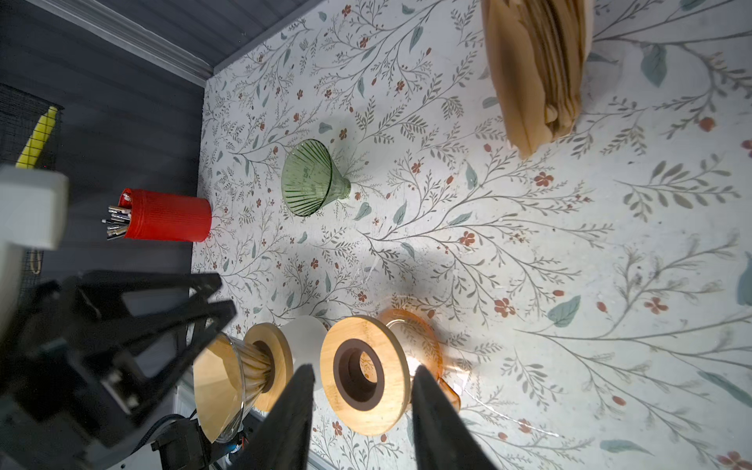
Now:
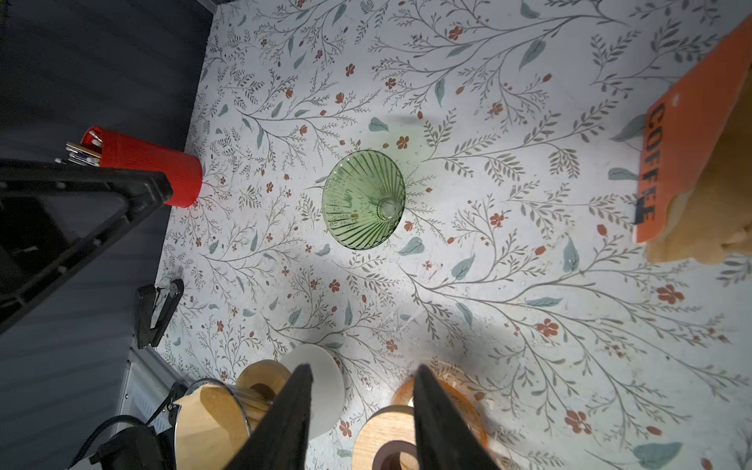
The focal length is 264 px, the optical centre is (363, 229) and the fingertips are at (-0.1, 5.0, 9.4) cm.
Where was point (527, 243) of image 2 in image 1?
[440, 178]
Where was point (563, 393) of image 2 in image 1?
[489, 287]
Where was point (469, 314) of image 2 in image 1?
[411, 249]
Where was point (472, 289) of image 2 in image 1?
[409, 228]
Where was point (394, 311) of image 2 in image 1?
[359, 267]
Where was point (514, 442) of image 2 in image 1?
[463, 343]
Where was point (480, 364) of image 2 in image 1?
[426, 287]
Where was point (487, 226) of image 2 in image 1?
[411, 175]
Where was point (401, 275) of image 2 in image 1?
[359, 237]
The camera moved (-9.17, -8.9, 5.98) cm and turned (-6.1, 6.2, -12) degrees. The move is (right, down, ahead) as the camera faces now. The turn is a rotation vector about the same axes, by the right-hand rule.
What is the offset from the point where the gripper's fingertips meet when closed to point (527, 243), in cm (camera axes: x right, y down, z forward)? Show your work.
In image 1: (440, 178)
Lens distortion: small
With the camera's turn undone = (440, 178) rotated by (6.1, -6.2, 12) degrees = (423, 164)
Disparity in x = 423 - 527 = -104 px
Pixels from centre = 423 - 363 = 60 px
Depth = (focal length * move right - pixels from centre * move ahead) / disparity = (264 * (-9.17) - 60 * 5.98) / (-104) = (-2420.88 - 358.8) / (-104) = -2779.68 / (-104) = 26.7 cm
Right of the camera = (x - centre x) * depth / focal length = (527 - 363) * 26.7 / 264 = 16.6 cm
Down from the camera = (y - centre y) * depth / focal length = (243 - 229) * 26.7 / 264 = 1.4 cm
Offset = (right, down, depth) - fingertips = (16.6, 1.4, 26.7) - (-0.1, 5.0, 9.4) = (16.7, -3.6, 17.3) cm
Would closing now pinch that exact spot? no
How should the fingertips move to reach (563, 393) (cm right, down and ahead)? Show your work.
In image 1: (489, 287)
Lens distortion: small
With the camera's turn undone = (489, 287) rotated by (6.1, -6.2, 12) degrees = (443, 277)
Disparity in x = 443 - 563 = -120 px
Pixels from centre = 443 - 363 = 80 px
Depth = (focal length * move right - pixels from centre * move ahead) / disparity = (264 * (-9.17) - 80 * 5.98) / (-120) = (-2420.88 - 478.4) / (-120) = -2899.28 / (-120) = 24.2 cm
Right of the camera ~ 18.5 cm
Down from the camera ~ 14.1 cm
Offset = (right, down, depth) - fingertips = (18.5, 14.1, 24.2) - (-0.1, 5.0, 9.4) = (18.6, 9.1, 14.8) cm
Would closing now pinch that exact spot? no
